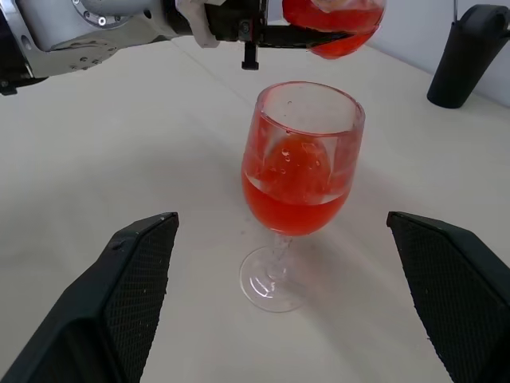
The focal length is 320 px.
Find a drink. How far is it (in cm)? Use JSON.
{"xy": [294, 209], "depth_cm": 17.1}
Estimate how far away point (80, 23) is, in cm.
21.8
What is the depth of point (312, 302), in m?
0.267
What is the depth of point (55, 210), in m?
0.323
